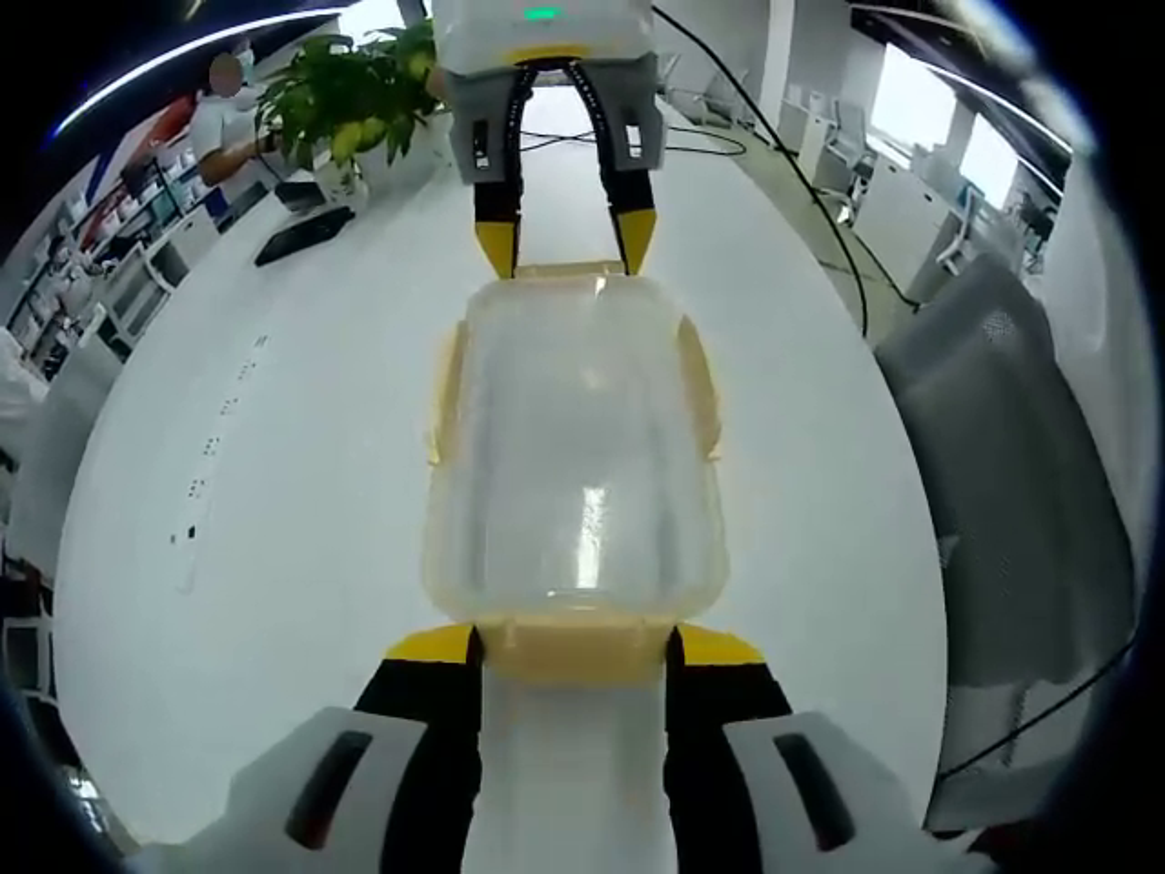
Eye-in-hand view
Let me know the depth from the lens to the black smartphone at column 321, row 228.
~39.2 cm
